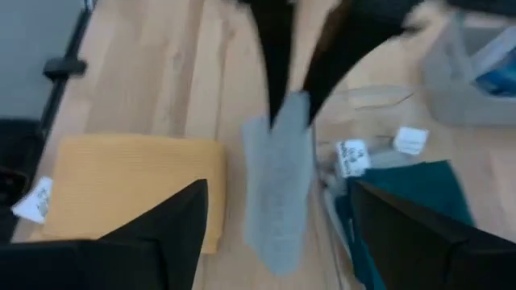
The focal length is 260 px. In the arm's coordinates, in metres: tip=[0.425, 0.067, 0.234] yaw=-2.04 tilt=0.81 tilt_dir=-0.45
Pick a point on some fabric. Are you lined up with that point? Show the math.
Fabric: at (121, 172)
Where the gripper would land if lowered vertically: (281, 204)
Error right in the picture ≈ -0.182 m
Error up in the picture ≈ 0.078 m
Picture right, in the arm's axes = (cos(yaw), sin(yaw)) = (cos(-2.04), sin(-2.04)) = (-0.452, -0.892)
Picture up, in the arm's axes = (-sin(yaw), cos(yaw)) = (0.892, -0.452)
Move = error right · picture right + error up · picture up = -0.182 · (-0.452, -0.892) + 0.078 · (0.892, -0.452) = (0.152, 0.127) m
Target = tip + move = (0.425, 0.067) + (0.152, 0.127) = (0.577, 0.194) m
Distance to move = √(0.152² + 0.127²) = 0.198 m
Lined up (within 0.02 m)? 0.198 ≥ 0.02, so no
